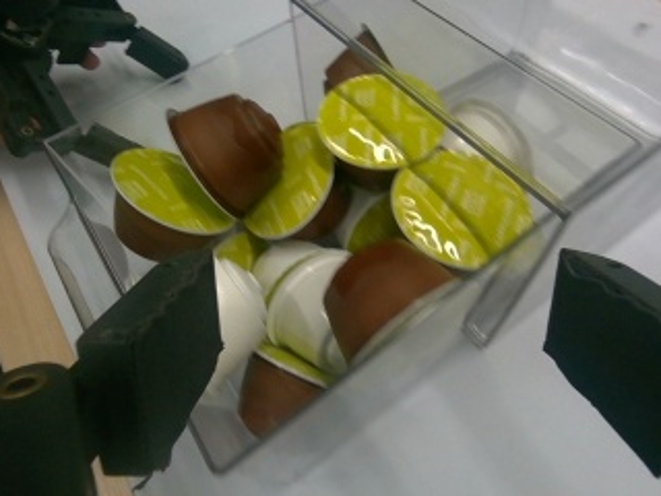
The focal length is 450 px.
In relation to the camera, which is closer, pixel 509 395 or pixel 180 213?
pixel 180 213

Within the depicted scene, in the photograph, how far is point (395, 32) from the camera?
0.212 meters

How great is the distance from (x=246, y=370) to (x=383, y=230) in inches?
3.20

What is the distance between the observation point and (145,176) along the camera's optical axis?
180mm

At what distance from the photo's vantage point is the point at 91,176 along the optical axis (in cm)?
18.3

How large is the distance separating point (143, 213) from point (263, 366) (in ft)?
0.237

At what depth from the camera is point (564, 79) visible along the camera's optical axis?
12.53 inches

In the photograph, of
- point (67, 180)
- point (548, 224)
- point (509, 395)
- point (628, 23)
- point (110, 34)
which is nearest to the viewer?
point (548, 224)

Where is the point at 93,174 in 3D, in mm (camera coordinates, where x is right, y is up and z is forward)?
(-96, 30, 184)

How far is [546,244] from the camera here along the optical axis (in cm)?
14.3

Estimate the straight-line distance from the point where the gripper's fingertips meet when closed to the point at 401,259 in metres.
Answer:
0.032

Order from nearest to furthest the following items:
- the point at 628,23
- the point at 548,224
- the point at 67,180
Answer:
the point at 548,224, the point at 67,180, the point at 628,23

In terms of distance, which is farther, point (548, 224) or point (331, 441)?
point (331, 441)

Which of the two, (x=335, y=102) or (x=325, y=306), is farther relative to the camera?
(x=335, y=102)

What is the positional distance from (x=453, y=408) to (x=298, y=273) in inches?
3.83

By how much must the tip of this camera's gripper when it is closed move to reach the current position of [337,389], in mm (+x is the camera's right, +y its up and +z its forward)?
(-10, -34, 15)

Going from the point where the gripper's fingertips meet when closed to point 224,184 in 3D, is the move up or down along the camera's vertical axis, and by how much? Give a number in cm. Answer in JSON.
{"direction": "up", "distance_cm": 3.0}

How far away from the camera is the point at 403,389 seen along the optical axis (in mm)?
212

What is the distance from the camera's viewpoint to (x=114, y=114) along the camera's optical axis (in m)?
0.181

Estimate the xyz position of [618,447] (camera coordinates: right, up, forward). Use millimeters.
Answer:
(127, -88, 192)

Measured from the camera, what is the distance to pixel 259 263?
20.3 cm

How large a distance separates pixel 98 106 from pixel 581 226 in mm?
328

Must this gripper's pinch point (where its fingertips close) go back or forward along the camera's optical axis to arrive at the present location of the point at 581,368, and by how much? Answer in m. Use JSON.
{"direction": "back", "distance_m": 0.030}

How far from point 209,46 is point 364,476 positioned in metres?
0.334

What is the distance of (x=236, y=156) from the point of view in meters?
0.172

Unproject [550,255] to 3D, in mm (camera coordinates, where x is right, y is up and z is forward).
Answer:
(73, -2, 147)
